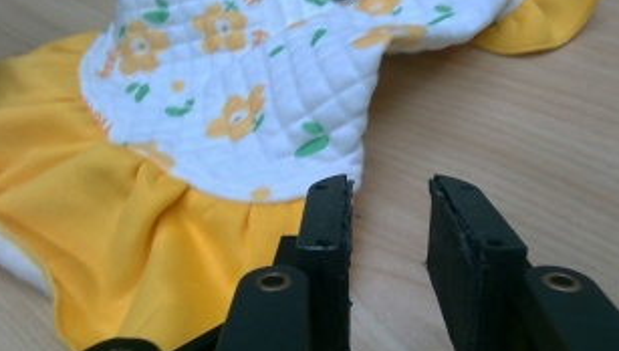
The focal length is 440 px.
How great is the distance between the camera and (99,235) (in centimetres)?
17.4

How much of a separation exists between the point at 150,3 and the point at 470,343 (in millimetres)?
226

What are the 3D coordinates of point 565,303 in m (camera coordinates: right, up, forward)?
(0.038, -0.019, 0.060)

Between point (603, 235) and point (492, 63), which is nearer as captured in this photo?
point (603, 235)

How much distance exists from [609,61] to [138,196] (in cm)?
21.1

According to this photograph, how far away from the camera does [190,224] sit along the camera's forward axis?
0.17m

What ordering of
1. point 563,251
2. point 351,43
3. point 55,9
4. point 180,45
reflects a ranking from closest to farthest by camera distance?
point 563,251, point 351,43, point 180,45, point 55,9

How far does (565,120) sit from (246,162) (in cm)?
13.2

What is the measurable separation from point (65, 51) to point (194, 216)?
15.9 centimetres

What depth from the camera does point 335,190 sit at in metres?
0.10

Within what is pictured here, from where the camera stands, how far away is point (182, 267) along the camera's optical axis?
0.15 m

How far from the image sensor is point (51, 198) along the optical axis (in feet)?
0.59

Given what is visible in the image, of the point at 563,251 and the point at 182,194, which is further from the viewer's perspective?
the point at 182,194

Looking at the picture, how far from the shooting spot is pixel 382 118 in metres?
0.19

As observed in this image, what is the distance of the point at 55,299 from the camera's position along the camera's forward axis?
16.0cm

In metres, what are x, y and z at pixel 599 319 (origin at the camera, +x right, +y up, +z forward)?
(0.040, -0.020, 0.056)

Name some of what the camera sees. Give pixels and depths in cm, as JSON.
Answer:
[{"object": "dress", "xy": [246, 83], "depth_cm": 19.2}]

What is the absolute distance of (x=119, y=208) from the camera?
0.18 m
